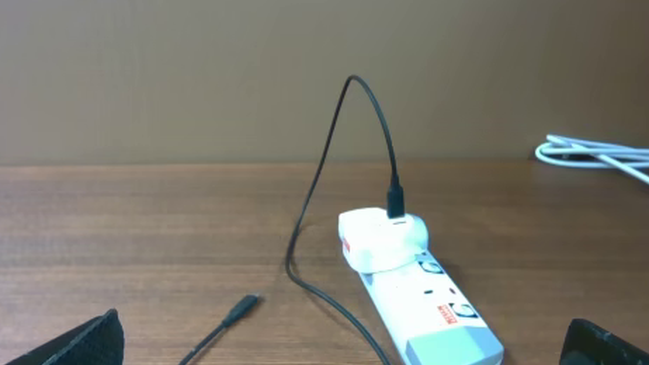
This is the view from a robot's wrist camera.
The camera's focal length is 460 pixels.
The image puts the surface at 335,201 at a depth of 53 centimeters.
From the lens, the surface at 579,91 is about 60 centimeters away.
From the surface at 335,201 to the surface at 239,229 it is 12 centimeters.
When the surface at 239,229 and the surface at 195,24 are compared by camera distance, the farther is the surface at 195,24.
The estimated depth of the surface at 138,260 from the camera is 44 centimeters.
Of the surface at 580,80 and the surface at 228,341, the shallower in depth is the surface at 228,341.
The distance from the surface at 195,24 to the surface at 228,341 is 39 centimeters.
